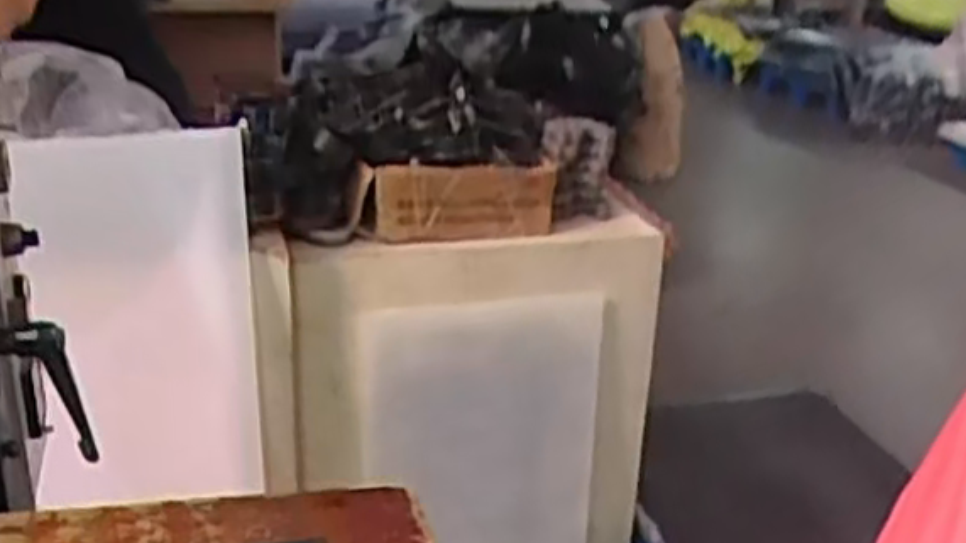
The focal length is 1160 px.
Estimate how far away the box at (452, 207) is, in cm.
169.5
